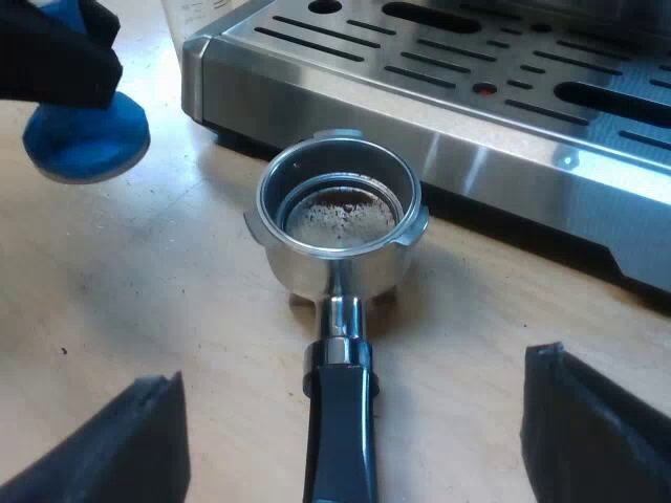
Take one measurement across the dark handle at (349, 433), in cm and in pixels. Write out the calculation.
Real span ~ 2.0 cm
Edge pixels: (309, 433), (372, 433)
Span in the image = 372 - 309 = 63 px
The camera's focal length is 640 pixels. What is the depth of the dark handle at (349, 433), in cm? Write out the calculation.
Depth = focal length * real span / span in the image = 640 * 2.0 / 63 = 20.3 cm
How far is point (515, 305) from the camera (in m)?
0.27
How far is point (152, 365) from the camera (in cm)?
25.7
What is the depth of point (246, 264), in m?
0.30
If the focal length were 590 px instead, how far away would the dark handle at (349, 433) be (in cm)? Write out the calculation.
Depth = focal length * real span / span in the image = 590 * 2.0 / 63 = 18.7 cm
